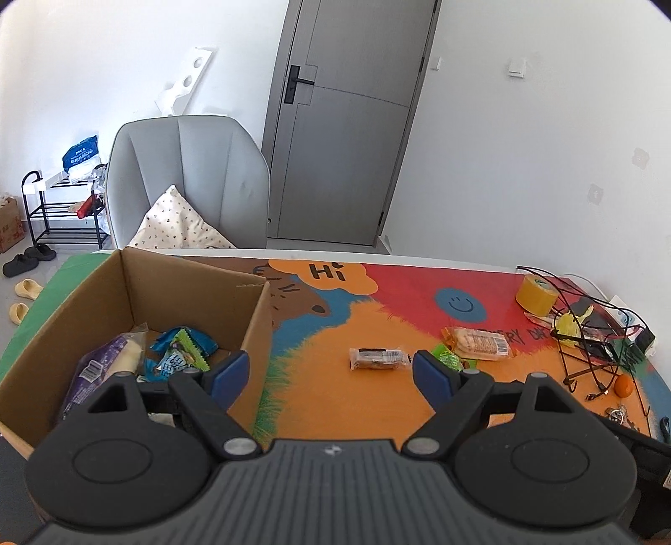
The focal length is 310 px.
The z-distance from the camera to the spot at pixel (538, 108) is 0.81 meters.
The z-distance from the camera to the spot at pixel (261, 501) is 0.04 meters.
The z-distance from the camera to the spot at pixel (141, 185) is 0.64 meters.
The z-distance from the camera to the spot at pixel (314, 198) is 1.92 meters.
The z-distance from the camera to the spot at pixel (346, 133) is 1.71 meters.
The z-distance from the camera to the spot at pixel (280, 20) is 1.24 meters.
